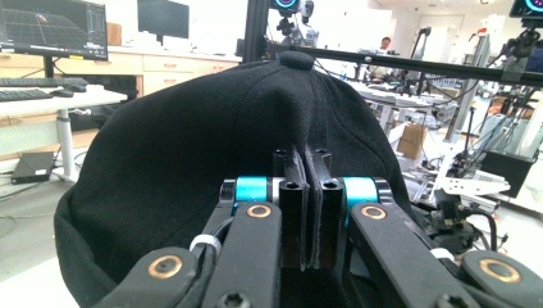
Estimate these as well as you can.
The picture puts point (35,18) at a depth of 1.41 meters.
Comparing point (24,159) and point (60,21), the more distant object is point (24,159).
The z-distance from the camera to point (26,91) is 1.28 meters.
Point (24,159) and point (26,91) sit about 1.02 meters from each other.
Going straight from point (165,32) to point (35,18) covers 1.91 meters.
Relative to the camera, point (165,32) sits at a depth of 3.19 meters.
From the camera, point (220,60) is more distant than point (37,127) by 1.93 meters.
